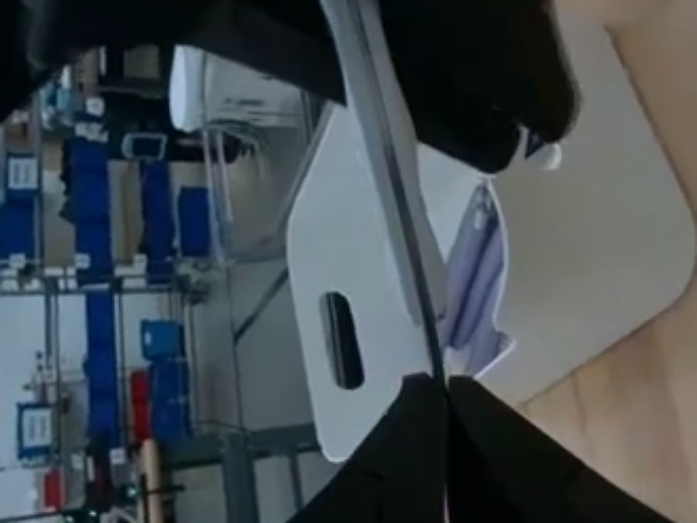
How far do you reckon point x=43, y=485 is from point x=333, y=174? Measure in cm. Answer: 373.6
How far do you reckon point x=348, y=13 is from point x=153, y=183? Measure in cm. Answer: 379.6
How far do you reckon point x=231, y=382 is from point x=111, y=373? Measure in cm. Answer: 62.4
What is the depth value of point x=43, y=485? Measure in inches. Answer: 138.9
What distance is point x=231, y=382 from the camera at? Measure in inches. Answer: 144.6
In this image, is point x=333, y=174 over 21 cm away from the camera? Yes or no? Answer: yes
